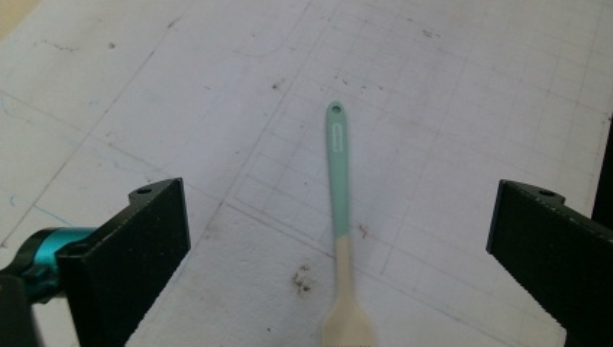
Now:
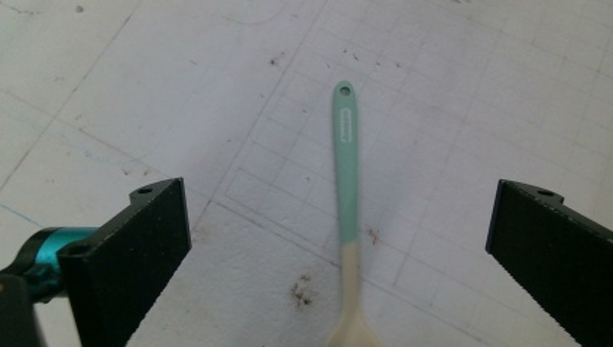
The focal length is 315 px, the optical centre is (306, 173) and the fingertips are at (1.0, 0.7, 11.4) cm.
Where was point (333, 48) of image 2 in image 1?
[325, 74]
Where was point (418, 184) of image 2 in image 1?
[400, 186]
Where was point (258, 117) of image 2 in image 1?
[262, 132]
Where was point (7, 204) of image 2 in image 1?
[46, 208]
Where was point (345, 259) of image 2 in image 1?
[339, 251]
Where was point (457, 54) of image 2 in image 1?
[430, 78]
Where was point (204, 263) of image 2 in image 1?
[216, 257]
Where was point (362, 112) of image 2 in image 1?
[351, 126]
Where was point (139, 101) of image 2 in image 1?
[161, 120]
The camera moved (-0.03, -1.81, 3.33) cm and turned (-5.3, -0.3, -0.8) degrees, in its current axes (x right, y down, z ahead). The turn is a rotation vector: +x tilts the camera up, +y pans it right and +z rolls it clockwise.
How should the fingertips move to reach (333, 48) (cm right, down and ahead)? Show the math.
In image 1: (325, 74)
Lens distortion: small
Without the rotation = (325, 74) rotated by (5.3, 0.3, 0.8) degrees = (329, 41)
Parallax in y = 41 - 48 = -7 px, too small to triangulate
Depth ≈ 22.6 cm
Right of the camera = (x - centre x) · depth / focal length = (333 - 306) · 22.6 / 315 = 1.9 cm
Down from the camera = (y - centre y) · depth / focal length = (48 - 173) · 22.6 / 315 = -9.0 cm
From the fingertips = (right, down, depth) - fingertips = (1.9, -9.0, 22.6) - (1.0, 0.7, 11.4) = (0.9, -9.7, 11.2) cm
Between the fingers? no
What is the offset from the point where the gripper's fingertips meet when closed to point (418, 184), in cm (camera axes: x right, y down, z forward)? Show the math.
In image 1: (400, 186)
Lens distortion: small
Without the rotation = (400, 186) rotated by (5.3, 0.3, 0.8) degrees = (402, 158)
Parallax in y = 158 - 184 = -26 px
Pixels from centre = 158 - 173 = -15 px
Depth = (focal length · move down - pixels from centre · move ahead) / parallax = (315 · (-1.81) - (-15) · 3.33) / (-26) = (-570.15 - (-49.95)) / (-26) = -520.2 / (-26) = 20.0 cm
Right of the camera = (x - centre x) · depth / focal length = (418 - 306) · 20.0 / 315 = 7.1 cm
Down from the camera = (y - centre y) · depth / focal length = (184 - 173) · 20.0 / 315 = 0.7 cm
From the fingertips = (right, down, depth) - fingertips = (7.1, 0.7, 20.0) - (1.0, 0.7, 11.4) = (6.1, 0.0, 8.6) cm
Between the fingers? no
